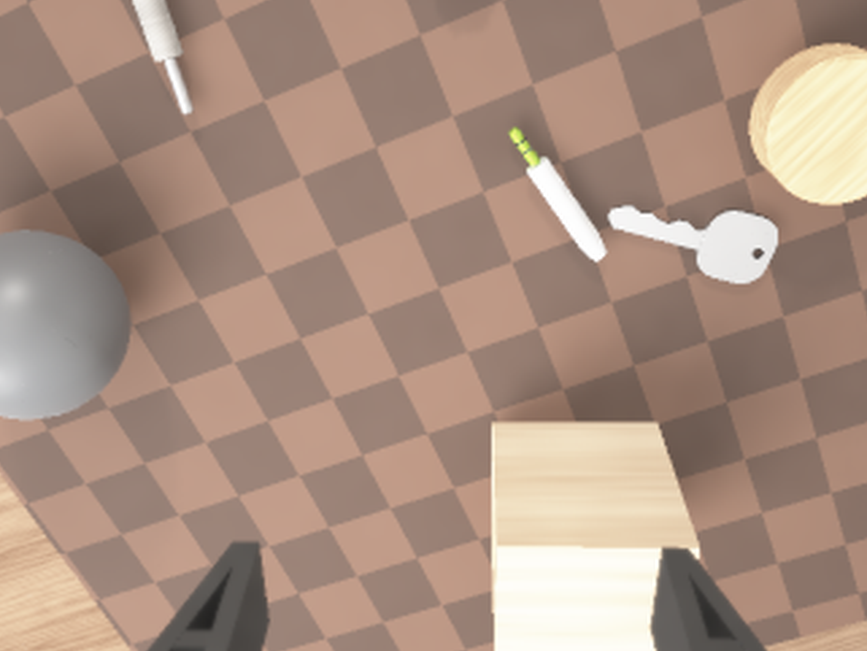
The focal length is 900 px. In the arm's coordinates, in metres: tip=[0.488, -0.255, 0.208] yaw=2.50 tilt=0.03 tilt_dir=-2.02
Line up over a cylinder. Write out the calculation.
Cylinder: pixel (835, 122)
Spot straight below the gripper: (465, 222)
Gap right in the picture ≈ 0.110 m
Gap up in the picture ≈ 0.038 m
Picture right, in the arm's axes = (cos(yaw), sin(yaw)) = (cos(2.50), sin(2.50)) = (-0.801, 0.598)
Picture up, in the arm's axes = (-sin(yaw), cos(yaw)) = (-0.598, -0.801)
Move = gap right · picture right + gap up · picture up = 0.110 · (-0.801, 0.598) + 0.038 · (-0.598, -0.801) = (-0.111, 0.035) m
Target = tip + move = (0.488, -0.255) + (-0.111, 0.035) = (0.377, -0.220) m
Distance to move = √((-0.111)² + 0.035²) = 0.116 m
Lined up to begin with (within 0.02 m)? 0.116 ≥ 0.02, so no
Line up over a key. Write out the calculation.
Key: pixel (714, 241)
Spot straight below the gripper: (465, 222)
Gap right in the picture ≈ 0.084 m
Gap up in the picture ≈ -0.006 m
Picture right, in the arm's axes = (cos(yaw), sin(yaw)) = (cos(2.50), sin(2.50)) = (-0.801, 0.598)
Picture up, in the arm's axes = (-sin(yaw), cos(yaw)) = (-0.598, -0.801)
Move = gap right · picture right + gap up · picture up = 0.084 · (-0.801, 0.598) + (-0.006) · (-0.598, -0.801) = (-0.064, 0.055) m
Target = tip + move = (0.488, -0.255) + (-0.064, 0.055) = (0.424, -0.200) m
Distance to move = √((-0.064)² + 0.055²) = 0.084 m
Lined up to begin with (within 0.02 m)? 0.084 ≥ 0.02, so no
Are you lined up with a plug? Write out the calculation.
Plug: pixel (560, 198)
Spot straight below the gripper: (465, 222)
Gap right in the picture ≈ 0.031 m
Gap up in the picture ≈ 0.011 m
Picture right, in the arm's axes = (cos(yaw), sin(yaw)) = (cos(2.50), sin(2.50)) = (-0.801, 0.598)
Picture up, in the arm's axes = (-sin(yaw), cos(yaw)) = (-0.598, -0.801)
Move = gap right · picture right + gap up · picture up = 0.031 · (-0.801, 0.598) + 0.011 · (-0.598, -0.801) = (-0.031, 0.010) m
Target = tip + move = (0.488, -0.255) + (-0.031, 0.010) = (0.457, -0.245) m
Distance to move = √((-0.031)² + 0.010²) = 0.033 m
Lined up (within 0.02 m)? 0.033 ≥ 0.02, so no
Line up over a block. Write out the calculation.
Block: pixel (579, 541)
Spot straight below the gripper: (465, 222)
Gap right in the picture ≈ 0.036 m
Gap up in the picture ≈ -0.080 m
Picture right, in the arm's axes = (cos(yaw), sin(yaw)) = (cos(2.50), sin(2.50)) = (-0.801, 0.598)
Picture up, in the arm's axes = (-sin(yaw), cos(yaw)) = (-0.598, -0.801)
Move = gap right · picture right + gap up · picture up = 0.036 · (-0.801, 0.598) + (-0.080) · (-0.598, -0.801) = (0.019, 0.086) m
Target = tip + move = (0.488, -0.255) + (0.019, 0.086) = (0.507, -0.169) m
Distance to move = √(0.019² + 0.086²) = 0.088 m
Lined up to begin with (within 0.02 m)? 0.088 ≥ 0.02, so no
